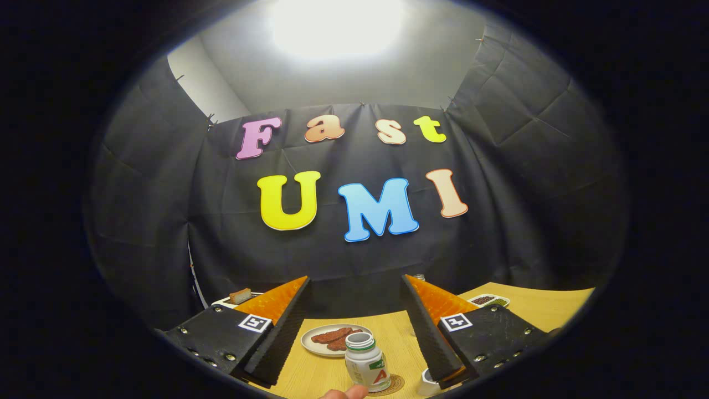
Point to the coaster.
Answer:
(395, 384)

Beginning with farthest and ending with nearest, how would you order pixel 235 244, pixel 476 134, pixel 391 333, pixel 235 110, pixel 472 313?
pixel 235 110, pixel 476 134, pixel 235 244, pixel 391 333, pixel 472 313

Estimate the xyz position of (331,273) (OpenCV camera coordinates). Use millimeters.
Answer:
(-118, 326, 721)

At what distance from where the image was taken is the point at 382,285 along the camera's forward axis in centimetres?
72.2

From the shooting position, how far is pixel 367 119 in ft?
3.41

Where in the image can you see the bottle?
(365, 363)

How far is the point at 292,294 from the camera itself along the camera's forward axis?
0.364ft

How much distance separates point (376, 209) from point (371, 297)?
0.46 metres

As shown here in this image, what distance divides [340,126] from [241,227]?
0.84m

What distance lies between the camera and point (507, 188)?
80.4cm

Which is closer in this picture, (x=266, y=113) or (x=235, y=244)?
(x=235, y=244)

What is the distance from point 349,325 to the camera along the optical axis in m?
0.53

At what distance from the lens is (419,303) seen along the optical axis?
98mm

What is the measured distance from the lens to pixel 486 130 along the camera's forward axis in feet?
2.77

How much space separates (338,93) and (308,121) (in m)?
1.15

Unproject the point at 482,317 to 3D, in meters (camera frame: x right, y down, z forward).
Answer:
(0.066, 0.068, 0.061)

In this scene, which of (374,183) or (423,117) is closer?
(374,183)

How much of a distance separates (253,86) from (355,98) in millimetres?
1291

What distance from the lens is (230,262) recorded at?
666 mm
